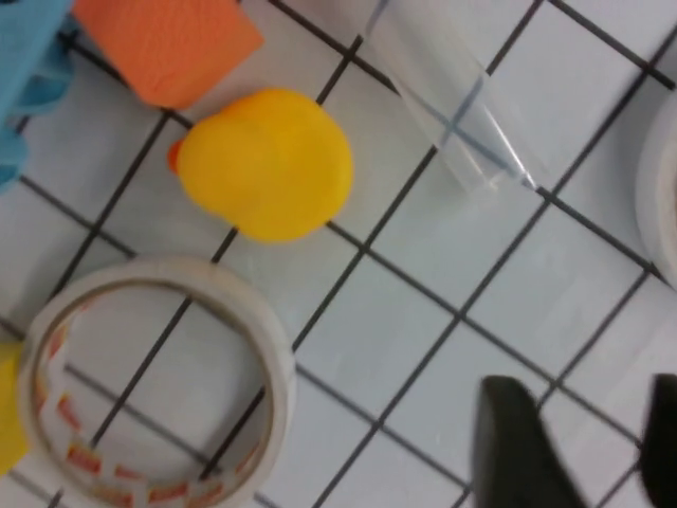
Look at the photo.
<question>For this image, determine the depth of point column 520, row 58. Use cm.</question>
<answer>22cm</answer>
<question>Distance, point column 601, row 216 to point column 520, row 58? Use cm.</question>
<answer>6cm</answer>
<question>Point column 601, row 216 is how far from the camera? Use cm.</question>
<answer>22cm</answer>
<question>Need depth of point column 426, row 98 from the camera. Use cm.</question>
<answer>22cm</answer>
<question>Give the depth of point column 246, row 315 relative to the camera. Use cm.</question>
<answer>21cm</answer>
